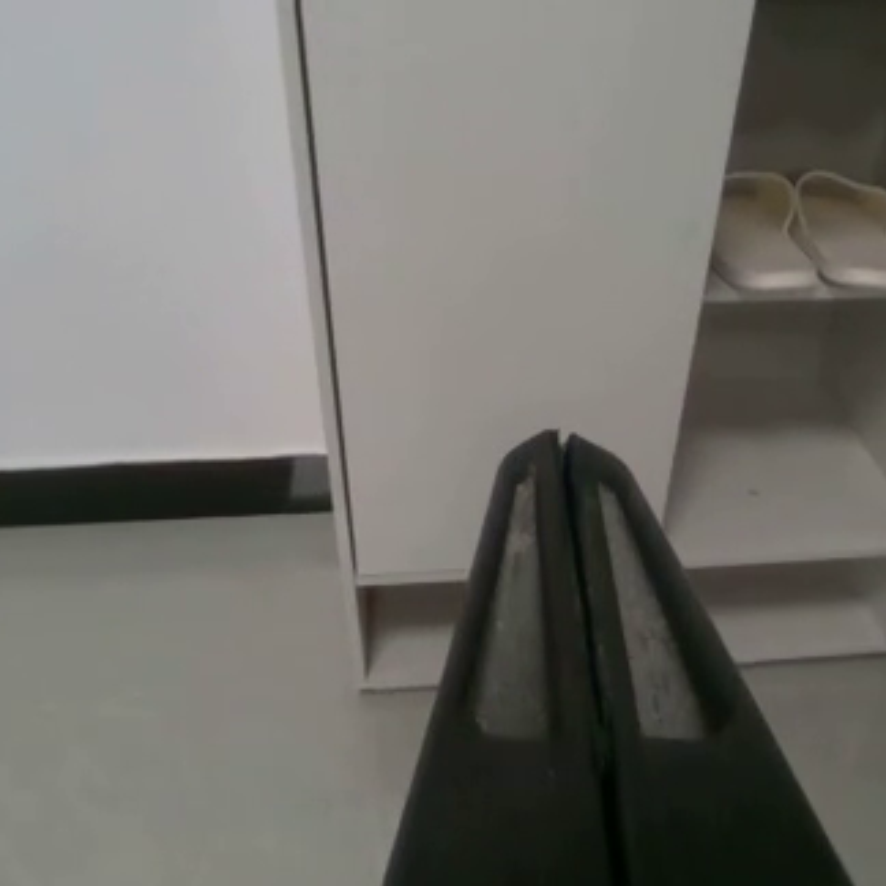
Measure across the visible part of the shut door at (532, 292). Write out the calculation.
Physical size ≈ 22.0 cm
Edges: (329, 292), (701, 292)
Size in the image = 701 − 329 = 372 px
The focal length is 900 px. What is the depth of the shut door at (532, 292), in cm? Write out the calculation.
Depth = focal length × physical size ÷ size in the image = 900 × 22.0 ÷ 372 = 53.2 cm
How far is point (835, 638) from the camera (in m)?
0.81
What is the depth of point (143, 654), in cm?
78.1
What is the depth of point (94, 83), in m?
0.66
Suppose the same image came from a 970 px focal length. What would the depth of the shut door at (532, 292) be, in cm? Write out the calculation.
Depth = focal length × physical size ÷ size in the image = 970 × 22.0 ÷ 372 = 57.4 cm
